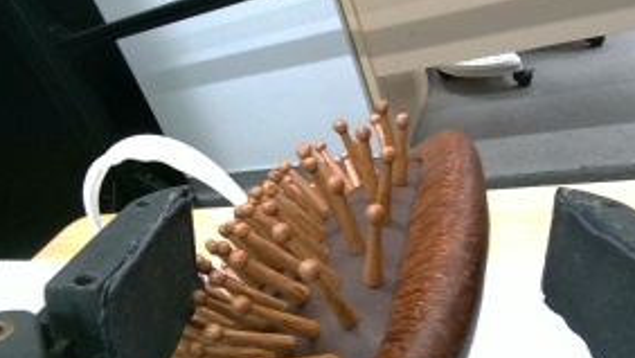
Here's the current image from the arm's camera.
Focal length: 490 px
1. How far is the hairbrush @ (381, 311) from me, looking through this camera, in cm? Round it. Format: JSON
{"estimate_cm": 7}
2. Quick one: how much further out is the spot at pixel (510, 32) than the spot at pixel (446, 242), in cm? Round it. Format: JSON
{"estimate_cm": 113}
3. Depth estimate for the spot at pixel (316, 97), please. Report lengths in cm. Round it. Format: JSON
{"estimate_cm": 147}
